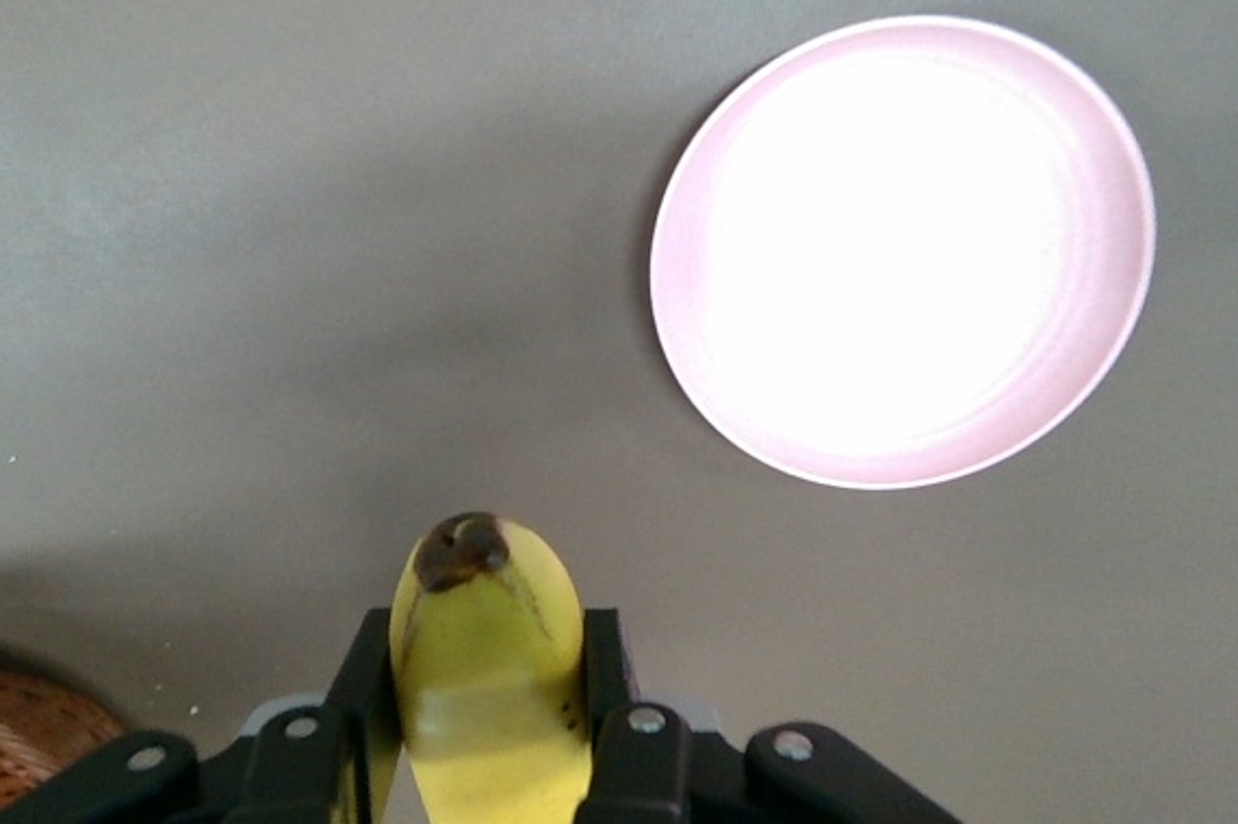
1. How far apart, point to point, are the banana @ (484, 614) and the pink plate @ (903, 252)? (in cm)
29.0
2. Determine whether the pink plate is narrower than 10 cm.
Nope.
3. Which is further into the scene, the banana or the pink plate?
pink plate
